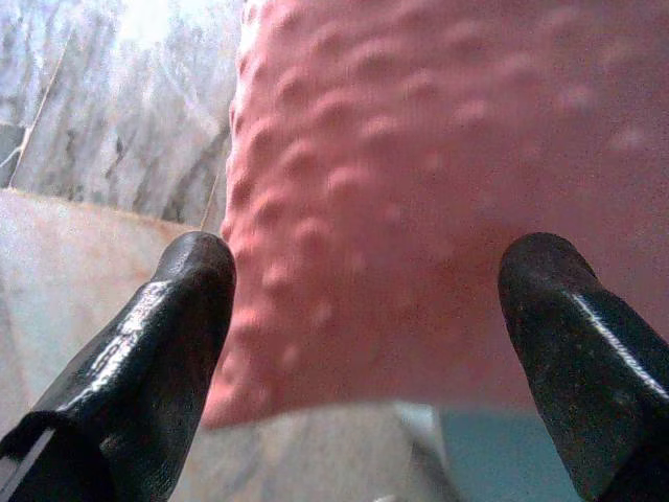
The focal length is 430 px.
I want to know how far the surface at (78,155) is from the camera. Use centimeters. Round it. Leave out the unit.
60

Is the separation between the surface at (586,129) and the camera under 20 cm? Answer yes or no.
yes

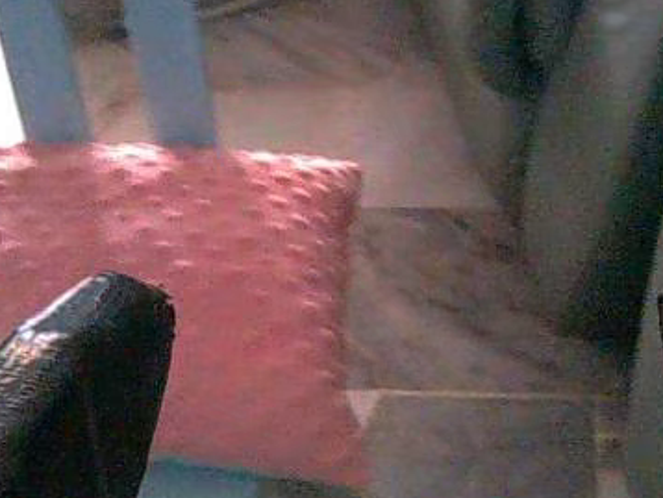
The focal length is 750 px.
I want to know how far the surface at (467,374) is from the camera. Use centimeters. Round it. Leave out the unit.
82

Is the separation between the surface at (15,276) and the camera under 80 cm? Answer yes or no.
yes

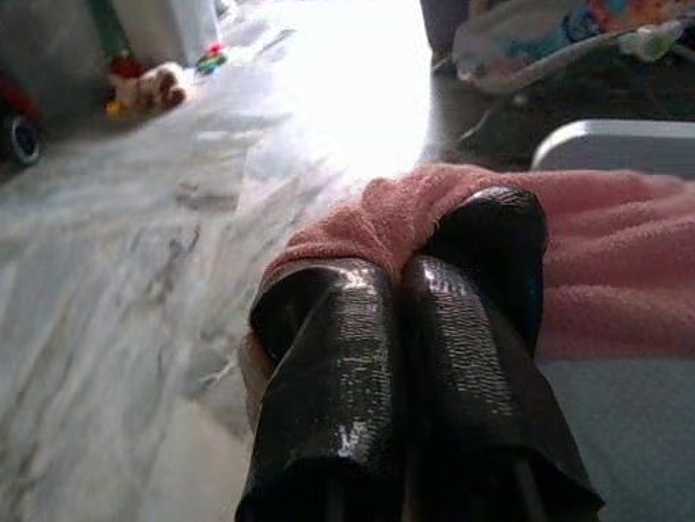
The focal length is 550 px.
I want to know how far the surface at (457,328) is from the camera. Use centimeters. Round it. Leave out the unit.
7

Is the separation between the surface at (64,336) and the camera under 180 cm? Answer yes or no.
yes

